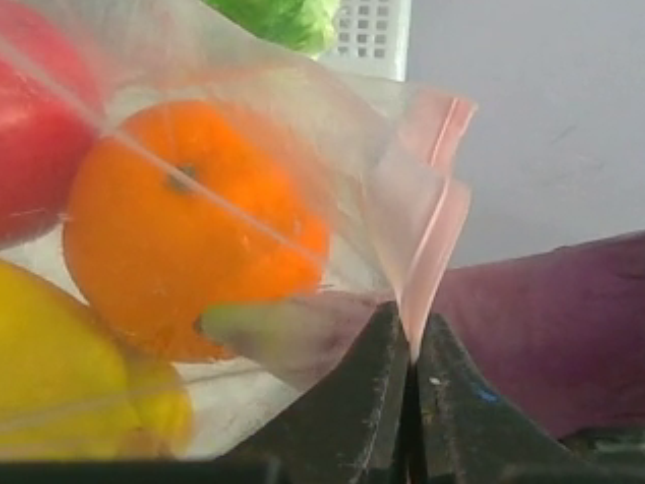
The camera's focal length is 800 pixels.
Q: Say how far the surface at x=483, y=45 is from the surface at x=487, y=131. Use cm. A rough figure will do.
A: 8
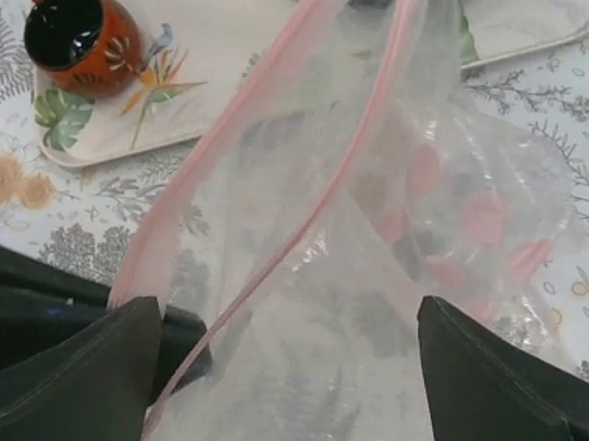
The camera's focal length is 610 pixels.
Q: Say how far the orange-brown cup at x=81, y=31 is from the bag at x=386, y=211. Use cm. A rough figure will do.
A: 28
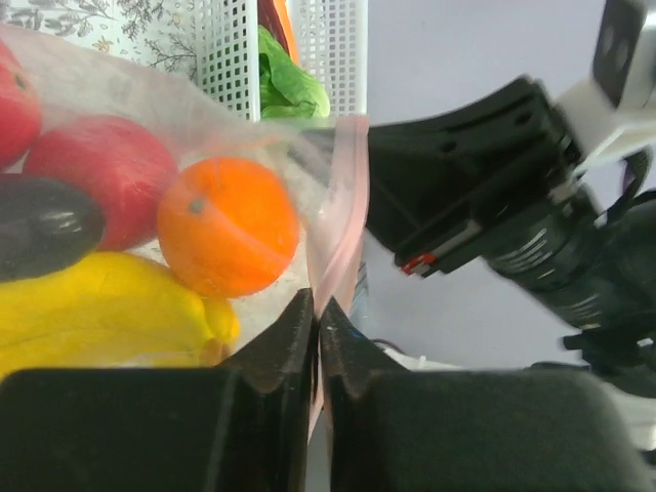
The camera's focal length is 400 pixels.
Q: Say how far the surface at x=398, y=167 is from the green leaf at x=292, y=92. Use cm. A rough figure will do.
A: 25
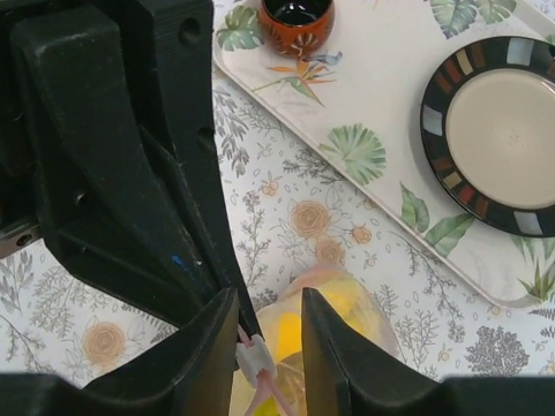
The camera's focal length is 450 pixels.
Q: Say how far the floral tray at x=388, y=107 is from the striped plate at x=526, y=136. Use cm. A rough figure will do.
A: 15
